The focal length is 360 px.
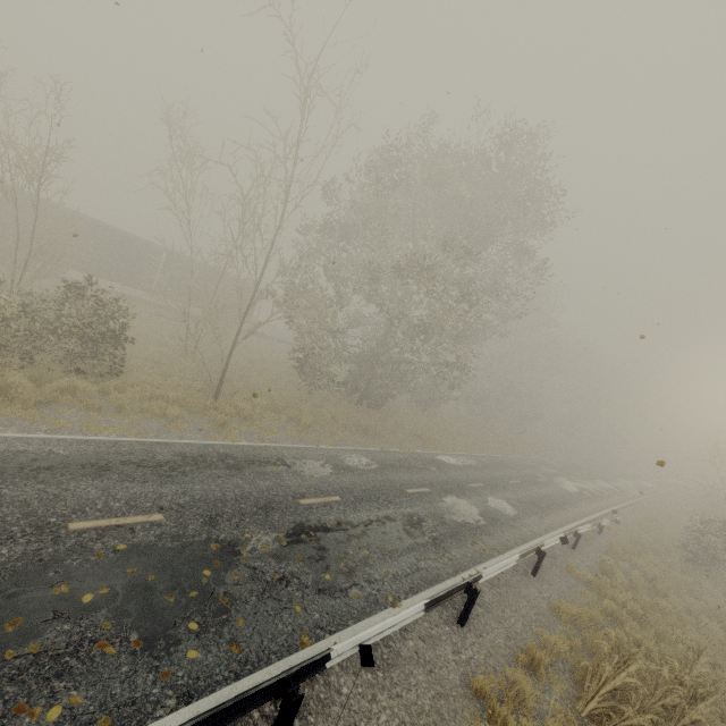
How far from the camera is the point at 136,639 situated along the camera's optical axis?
195 inches

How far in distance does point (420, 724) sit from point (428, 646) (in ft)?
5.29

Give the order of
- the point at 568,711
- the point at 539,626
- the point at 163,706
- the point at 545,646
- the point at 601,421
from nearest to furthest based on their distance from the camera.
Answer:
1. the point at 163,706
2. the point at 568,711
3. the point at 545,646
4. the point at 539,626
5. the point at 601,421

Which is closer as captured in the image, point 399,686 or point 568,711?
point 399,686

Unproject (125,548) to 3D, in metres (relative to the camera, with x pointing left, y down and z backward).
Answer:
(4.11, 3.21, -6.29)

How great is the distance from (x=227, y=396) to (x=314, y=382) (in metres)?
5.64

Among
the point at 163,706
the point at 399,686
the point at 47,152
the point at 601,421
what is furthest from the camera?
the point at 601,421

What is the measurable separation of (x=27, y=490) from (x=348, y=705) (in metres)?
6.71

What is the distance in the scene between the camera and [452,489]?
15.8m

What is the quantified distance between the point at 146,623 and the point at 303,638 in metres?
2.42

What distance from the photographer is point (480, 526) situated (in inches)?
520

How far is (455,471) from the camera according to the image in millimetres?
18781

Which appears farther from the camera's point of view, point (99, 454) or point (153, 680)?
point (99, 454)

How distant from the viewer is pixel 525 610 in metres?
9.62

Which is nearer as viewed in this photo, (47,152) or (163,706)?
(163,706)

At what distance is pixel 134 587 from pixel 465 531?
393 inches

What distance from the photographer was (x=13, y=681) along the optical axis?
4059mm

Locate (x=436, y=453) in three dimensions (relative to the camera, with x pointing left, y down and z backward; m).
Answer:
(-4.29, 5.29, -21.28)

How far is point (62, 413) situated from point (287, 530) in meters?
7.32

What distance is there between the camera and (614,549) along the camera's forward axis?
52.5ft

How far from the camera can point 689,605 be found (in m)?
13.8

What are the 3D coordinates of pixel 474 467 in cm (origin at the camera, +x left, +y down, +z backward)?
(-647, 608, -2103)
